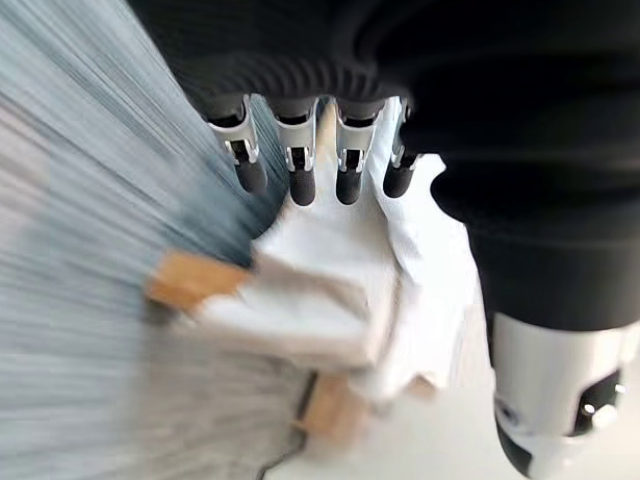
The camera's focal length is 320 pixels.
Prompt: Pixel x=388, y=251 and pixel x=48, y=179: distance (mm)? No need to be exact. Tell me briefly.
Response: Approximately 520 mm.

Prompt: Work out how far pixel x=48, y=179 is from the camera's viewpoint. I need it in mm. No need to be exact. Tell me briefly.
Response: It's roughly 483 mm from the lens.

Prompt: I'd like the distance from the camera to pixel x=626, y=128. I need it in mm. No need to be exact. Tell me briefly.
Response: 51 mm, roughly.

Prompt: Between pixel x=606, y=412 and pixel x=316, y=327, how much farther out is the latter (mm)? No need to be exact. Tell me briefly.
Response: 445 mm farther.

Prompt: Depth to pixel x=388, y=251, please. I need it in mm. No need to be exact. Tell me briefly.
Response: I'd estimate 531 mm.

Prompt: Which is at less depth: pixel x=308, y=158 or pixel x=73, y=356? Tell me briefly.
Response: Pixel x=308, y=158, it seems.

